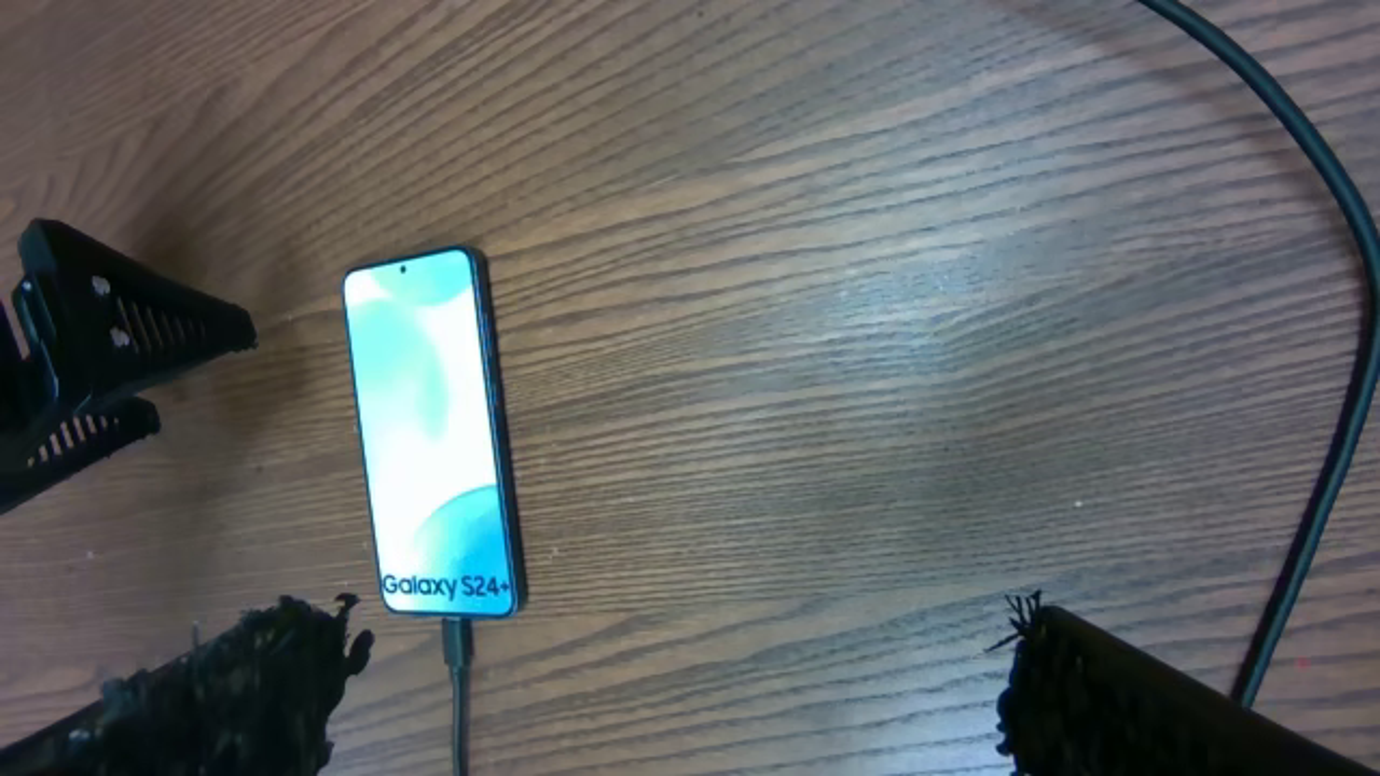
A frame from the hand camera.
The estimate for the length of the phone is 156 mm.
